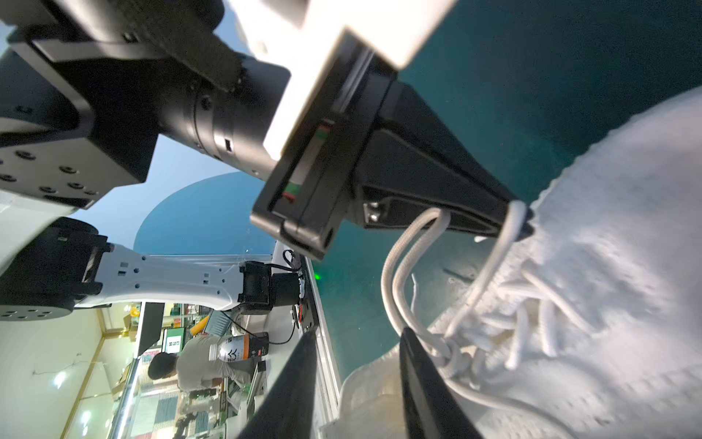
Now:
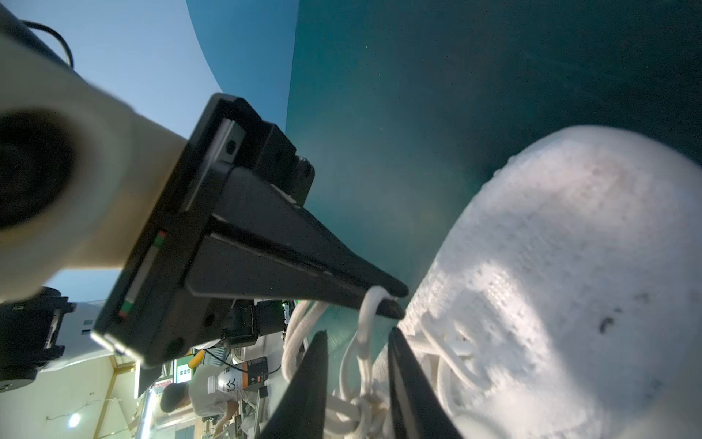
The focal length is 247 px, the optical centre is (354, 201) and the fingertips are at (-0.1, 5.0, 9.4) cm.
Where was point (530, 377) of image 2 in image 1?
[656, 317]
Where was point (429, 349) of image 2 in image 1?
[532, 293]
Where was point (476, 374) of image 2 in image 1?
[588, 316]
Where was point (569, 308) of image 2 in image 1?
out of view
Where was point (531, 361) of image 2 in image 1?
[654, 304]
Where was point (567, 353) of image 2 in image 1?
[694, 298]
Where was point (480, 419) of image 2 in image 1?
[579, 363]
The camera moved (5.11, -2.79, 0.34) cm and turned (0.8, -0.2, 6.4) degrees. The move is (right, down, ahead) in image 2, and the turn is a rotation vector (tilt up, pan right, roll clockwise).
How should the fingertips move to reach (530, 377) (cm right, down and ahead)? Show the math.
In image 1: (656, 317)
Lens distortion: small
With the camera's turn undone = (656, 317) rotated by (-0.8, 0.2, -6.4) degrees = (671, 287)
Disparity in x = 671 − 530 = 141 px
Pixels from centre = 671 − 354 = 317 px
Depth = (focal length × move right − pixels from centre × move ahead) ÷ disparity = (247 × 5.11 − 317 × 0.34) ÷ 141 = (1262.17 − 107.78) ÷ 141 = 1154.39 ÷ 141 = 8.2 cm
Right of the camera ≈ 5.8 cm
Down from the camera ≈ 5.5 cm
From the fingertips = (right, down, depth) − fingertips = (5.8, 5.5, 8.2) − (-0.1, 5.0, 9.4) = (5.9, 0.5, -1.2) cm
Between the fingers? no
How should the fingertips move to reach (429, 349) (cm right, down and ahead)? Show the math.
In image 1: (532, 293)
Lens distortion: small
With the camera's turn undone = (532, 293) rotated by (-0.8, 0.2, -6.4) degrees = (544, 277)
Disparity in x = 544 − 429 = 115 px
Pixels from centre = 544 − 354 = 190 px
Depth = (focal length × move right − pixels from centre × move ahead) ÷ disparity = (247 × 5.11 − 190 × 0.34) ÷ 115 = (1262.17 − 64.6) ÷ 115 = 1197.57 ÷ 115 = 10.4 cm
Right of the camera ≈ 3.2 cm
Down from the camera ≈ 5.9 cm
From the fingertips = (right, down, depth) − fingertips = (3.2, 5.9, 10.4) − (-0.1, 5.0, 9.4) = (3.3, 0.9, 1.0) cm
Between the fingers? maybe
